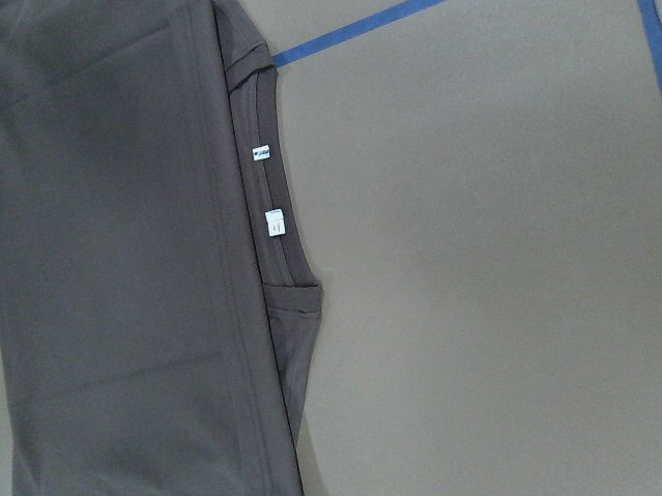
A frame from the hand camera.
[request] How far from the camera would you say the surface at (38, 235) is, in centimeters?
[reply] 44.5 cm
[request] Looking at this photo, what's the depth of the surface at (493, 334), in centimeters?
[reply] 30.2 cm
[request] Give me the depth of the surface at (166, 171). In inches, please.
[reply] 15.3 in
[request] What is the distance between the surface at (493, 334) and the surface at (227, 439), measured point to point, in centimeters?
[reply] 21.5 cm
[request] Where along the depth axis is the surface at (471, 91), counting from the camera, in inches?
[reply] 12.0 in
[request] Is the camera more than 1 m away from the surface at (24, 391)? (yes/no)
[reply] no
